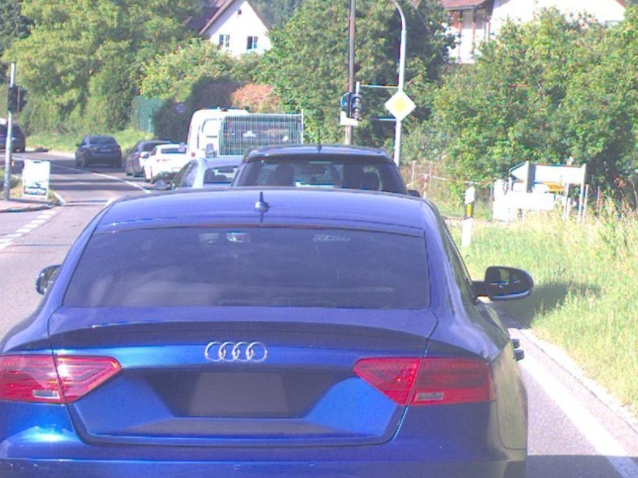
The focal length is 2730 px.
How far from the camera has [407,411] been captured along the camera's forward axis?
27.0 ft

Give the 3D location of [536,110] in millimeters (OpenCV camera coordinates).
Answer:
(5386, -3165, 67526)

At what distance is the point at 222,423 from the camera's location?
8231 millimetres

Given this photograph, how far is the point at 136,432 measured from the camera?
26.7 feet

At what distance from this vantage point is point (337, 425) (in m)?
8.24

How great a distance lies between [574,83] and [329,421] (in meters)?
61.4

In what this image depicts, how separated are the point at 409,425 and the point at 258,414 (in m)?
0.51

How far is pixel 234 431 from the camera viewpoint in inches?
321

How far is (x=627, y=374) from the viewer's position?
61.3 feet

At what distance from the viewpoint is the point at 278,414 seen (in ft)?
27.0

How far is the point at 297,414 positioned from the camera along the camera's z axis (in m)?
8.24

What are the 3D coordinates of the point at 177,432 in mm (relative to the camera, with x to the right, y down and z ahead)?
(-422, 578, 8215)

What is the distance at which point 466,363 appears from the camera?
8.17 meters

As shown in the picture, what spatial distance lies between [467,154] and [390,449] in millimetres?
67431

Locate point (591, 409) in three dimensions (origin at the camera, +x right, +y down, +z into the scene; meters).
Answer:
(1.64, 1.02, 16.40)
